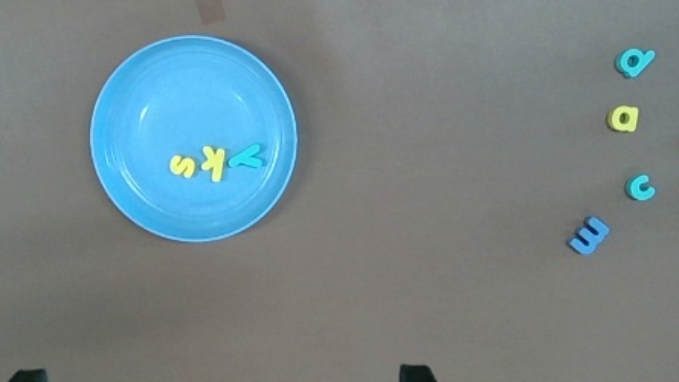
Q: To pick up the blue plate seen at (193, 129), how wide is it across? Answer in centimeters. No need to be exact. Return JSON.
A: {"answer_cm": 20}
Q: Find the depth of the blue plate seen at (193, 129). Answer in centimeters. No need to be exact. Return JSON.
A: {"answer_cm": 59}
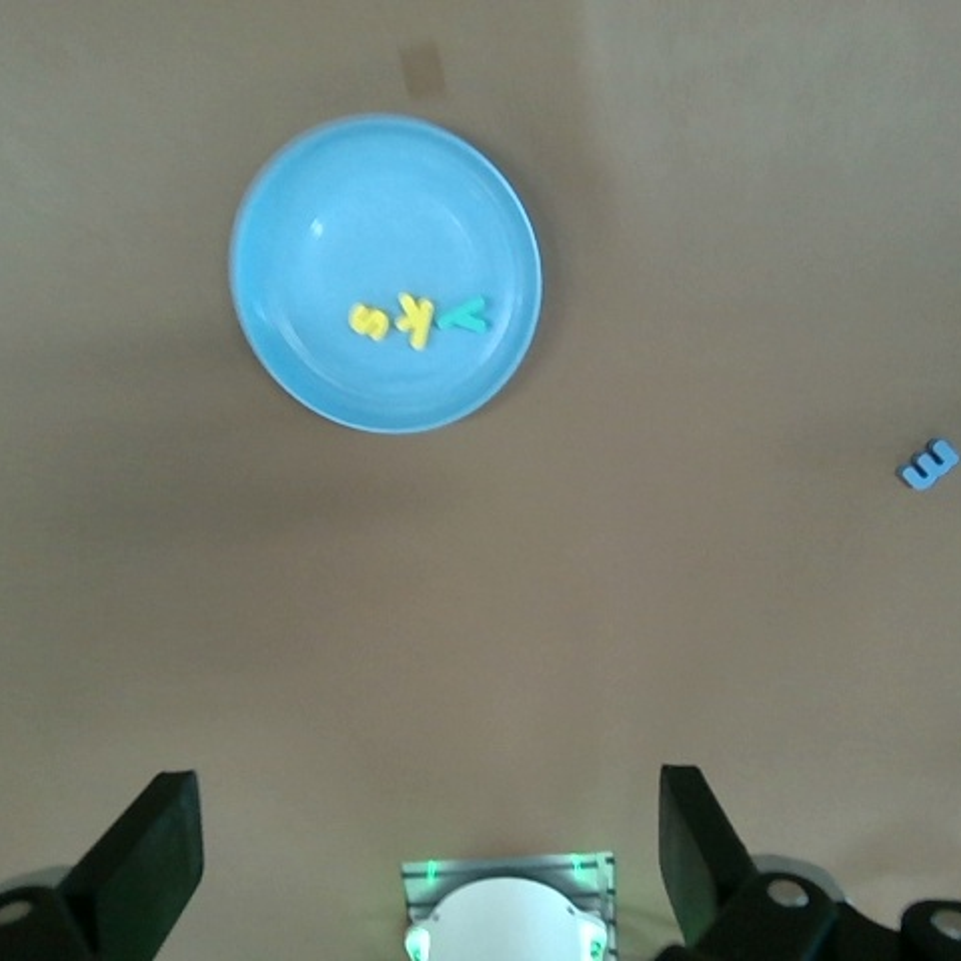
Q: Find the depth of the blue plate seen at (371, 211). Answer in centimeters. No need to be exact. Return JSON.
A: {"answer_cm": 50}
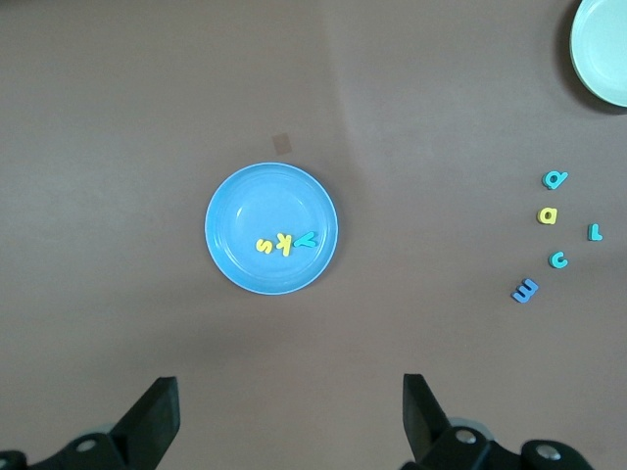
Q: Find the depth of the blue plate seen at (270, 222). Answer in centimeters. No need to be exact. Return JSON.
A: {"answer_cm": 59}
